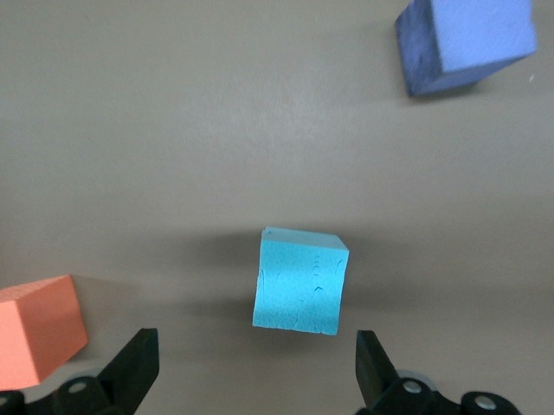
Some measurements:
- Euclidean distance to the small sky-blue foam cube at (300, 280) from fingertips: 6 centimeters
